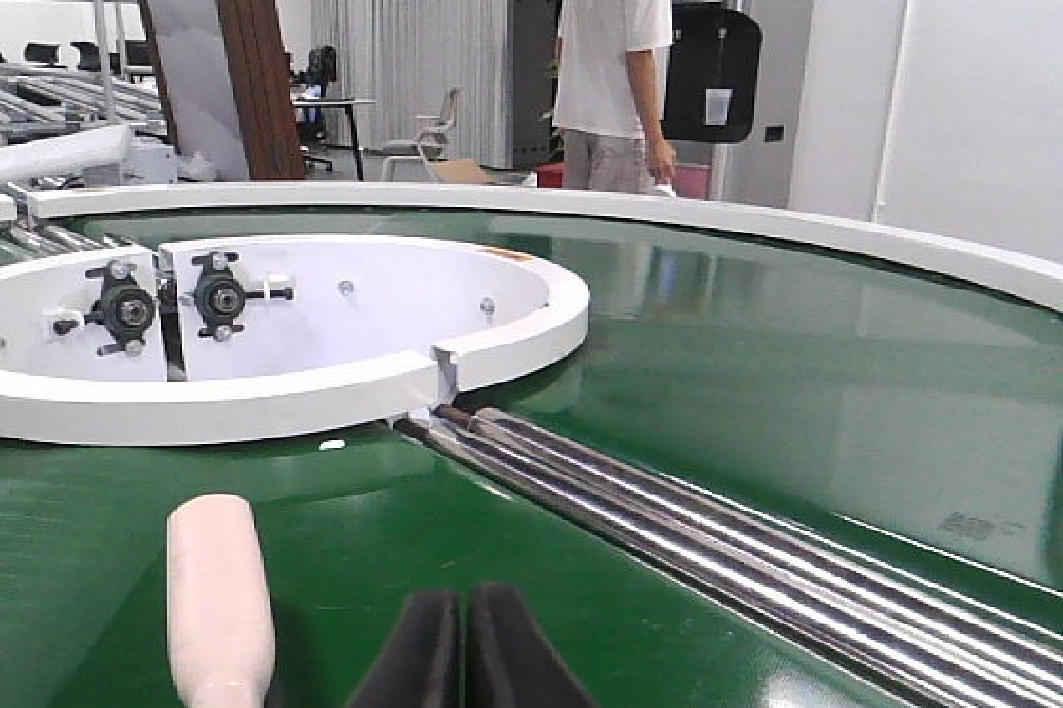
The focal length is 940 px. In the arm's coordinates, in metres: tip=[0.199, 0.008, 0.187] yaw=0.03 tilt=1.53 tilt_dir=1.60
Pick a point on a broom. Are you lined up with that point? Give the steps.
Broom: pixel (219, 640)
Where the gripper would land if it went straight down: below the picture
Offset right in the picture ≈ -0.082 m
Offset up in the picture ≈ 0.175 m
Picture right, in the arm's axes = (cos(yaw), sin(yaw)) = (cos(0.03), sin(0.03)) = (1.000, 0.030)
Picture up, in the arm's axes = (-sin(yaw), cos(yaw)) = (-0.030, 1.000)
Move = offset right × picture right + offset up × picture up = -0.082 × (1.000, 0.030) + 0.175 × (-0.030, 1.000) = (-0.087, 0.173) m
Goal = tip + move = (0.199, 0.008) + (-0.087, 0.173) = (0.112, 0.181) m
Distance to move = √((-0.087)² + 0.173²) = 0.194 m
Lined up (within 0.02 m)? 0.194 ≥ 0.02, so no
